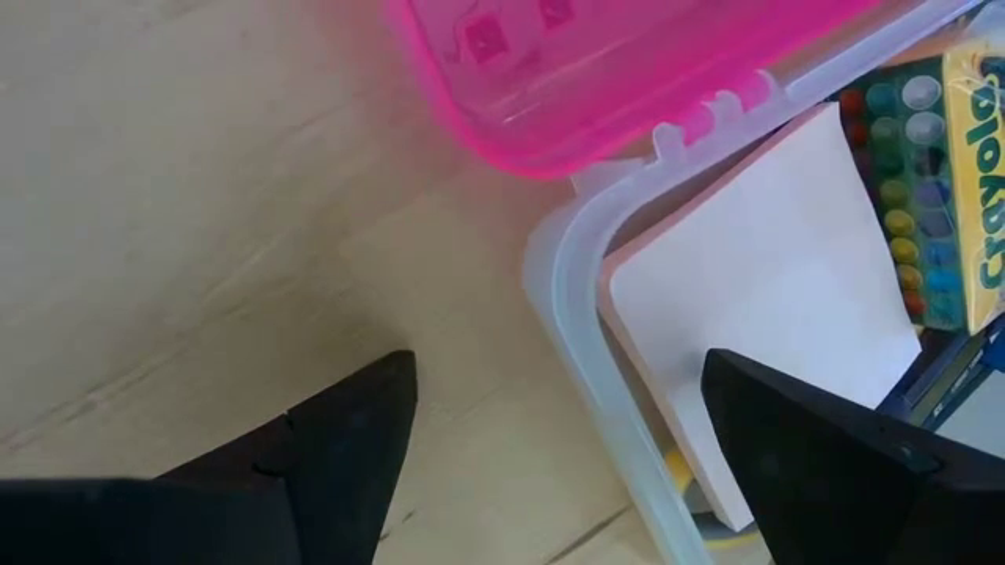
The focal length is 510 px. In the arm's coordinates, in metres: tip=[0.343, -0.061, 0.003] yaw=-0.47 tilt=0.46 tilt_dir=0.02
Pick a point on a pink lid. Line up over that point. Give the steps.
Pink lid: at (556, 76)
Going straight down, the gripper lands at: (527, 360)
Offset right in the picture ≈ 0.004 m
Offset up in the picture ≈ 0.064 m
Picture right, in the arm's axes = (cos(yaw), sin(yaw)) = (cos(-0.47), sin(-0.47)) = (0.892, -0.453)
Picture up, in the arm's axes = (-sin(yaw), cos(yaw)) = (0.453, 0.892)
Move = offset right · picture right + offset up · picture up = 0.004 · (0.892, -0.453) + 0.064 · (0.453, 0.892) = (0.033, 0.055) m
Goal = tip + move = (0.343, -0.061) + (0.033, 0.055) = (0.376, -0.006) m
Length of the move = √(0.033² + 0.055²) = 0.064 m
Lined up already (within 0.02 m)? 0.064 ≥ 0.02, so no
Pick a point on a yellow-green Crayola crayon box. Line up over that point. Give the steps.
Yellow-green Crayola crayon box: at (922, 120)
Going straight down, the gripper lands at: (527, 360)
Offset right in the picture ≈ 0.084 m
Offset up in the picture ≈ 0.056 m
Picture right, in the arm's axes = (cos(yaw), sin(yaw)) = (cos(-0.47), sin(-0.47)) = (0.892, -0.453)
Picture up, in the arm's axes = (-sin(yaw), cos(yaw)) = (0.453, 0.892)
Move = offset right · picture right + offset up · picture up = 0.084 · (0.892, -0.453) + 0.056 · (0.453, 0.892) = (0.100, 0.012) m
Goal = tip + move = (0.343, -0.061) + (0.100, 0.012) = (0.443, -0.049) m
Length of the move = √(0.100² + 0.012²) = 0.101 m
Lined up already (within 0.02 m)? 0.101 ≥ 0.02, so no
